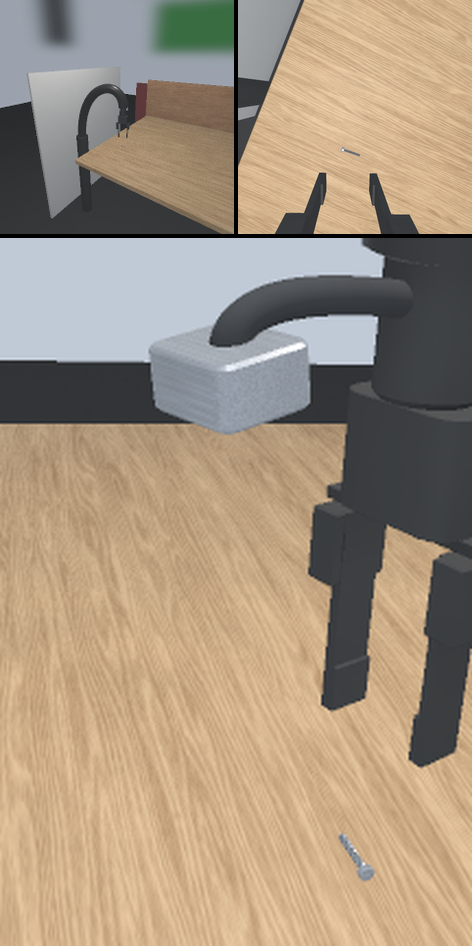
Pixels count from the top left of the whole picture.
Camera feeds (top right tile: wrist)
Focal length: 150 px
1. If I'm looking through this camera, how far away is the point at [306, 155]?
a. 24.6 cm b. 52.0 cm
a
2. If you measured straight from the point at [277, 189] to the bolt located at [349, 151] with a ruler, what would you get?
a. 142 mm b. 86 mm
a
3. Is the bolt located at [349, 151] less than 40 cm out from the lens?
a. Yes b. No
a
